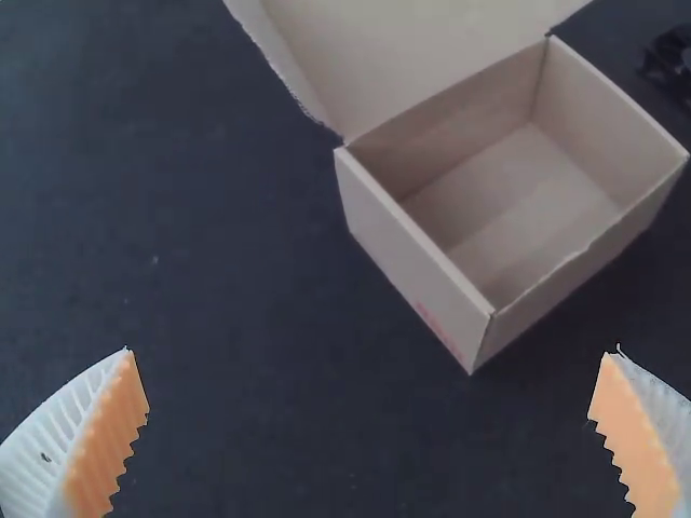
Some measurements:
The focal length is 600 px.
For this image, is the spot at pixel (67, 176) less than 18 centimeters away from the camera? No.
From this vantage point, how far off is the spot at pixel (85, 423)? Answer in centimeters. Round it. 10 centimeters.
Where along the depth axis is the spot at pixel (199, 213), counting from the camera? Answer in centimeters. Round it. 41 centimeters.
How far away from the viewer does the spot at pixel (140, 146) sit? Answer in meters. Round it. 0.44 meters.
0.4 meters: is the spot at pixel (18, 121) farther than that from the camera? Yes.
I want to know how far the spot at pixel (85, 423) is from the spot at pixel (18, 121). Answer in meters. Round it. 0.51 meters.
